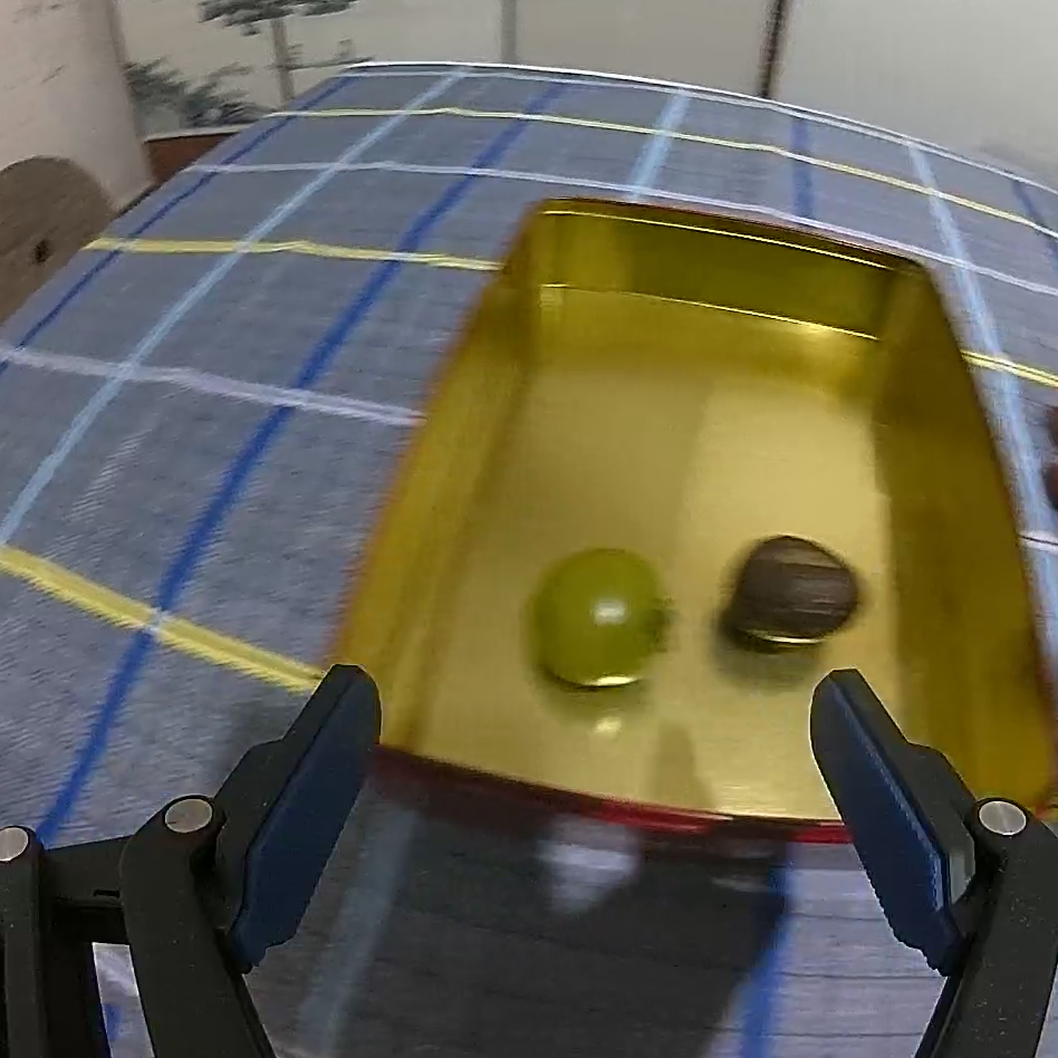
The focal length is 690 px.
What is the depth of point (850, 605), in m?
0.184
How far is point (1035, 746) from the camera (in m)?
0.140
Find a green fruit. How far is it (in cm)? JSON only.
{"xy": [598, 604], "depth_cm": 17.4}
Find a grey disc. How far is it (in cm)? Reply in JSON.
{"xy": [34, 211], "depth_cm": 102.0}
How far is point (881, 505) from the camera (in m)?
0.241
